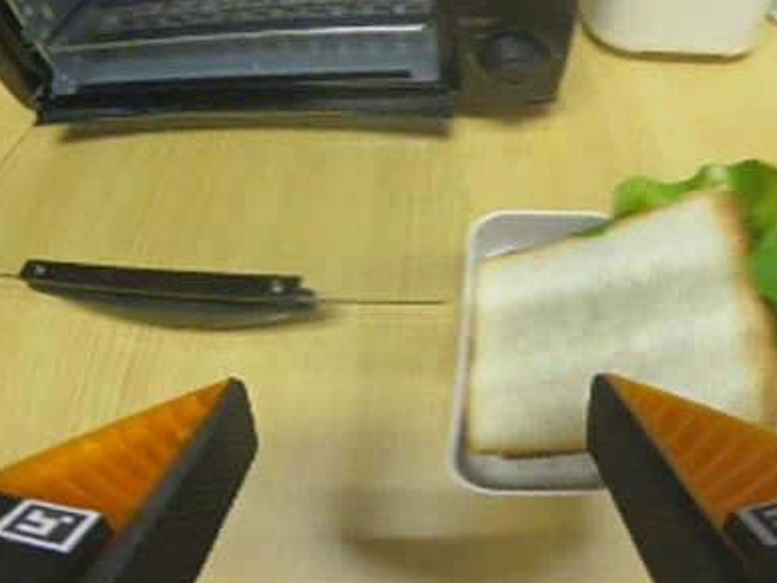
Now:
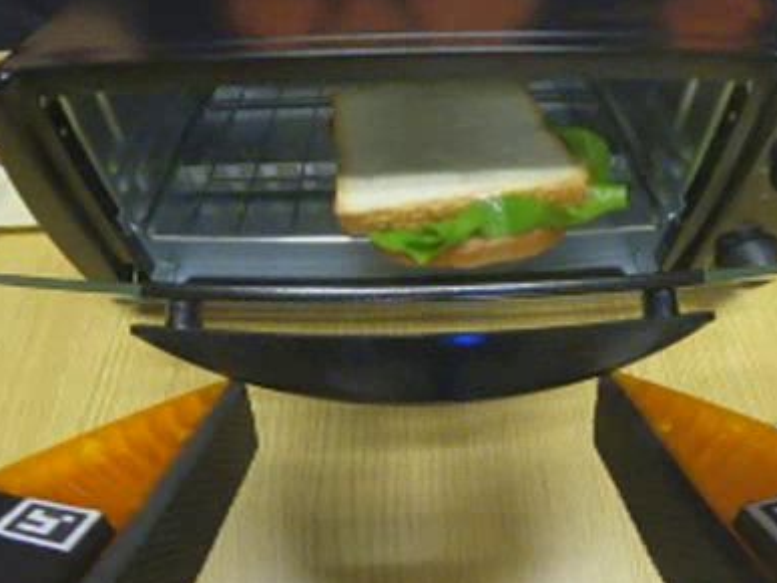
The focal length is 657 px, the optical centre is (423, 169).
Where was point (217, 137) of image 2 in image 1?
[135, 6]
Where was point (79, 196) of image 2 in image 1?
out of view
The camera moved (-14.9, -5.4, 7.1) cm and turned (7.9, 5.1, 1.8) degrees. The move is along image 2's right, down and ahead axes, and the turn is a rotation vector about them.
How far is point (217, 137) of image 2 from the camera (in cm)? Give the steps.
In image 1: (135, 6)
Lens distortion: too large to triangulate
Depth ≈ 40.5 cm
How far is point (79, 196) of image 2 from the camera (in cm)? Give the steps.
In image 1: out of view, so can't triangulate
Depth ≈ 25.4 cm
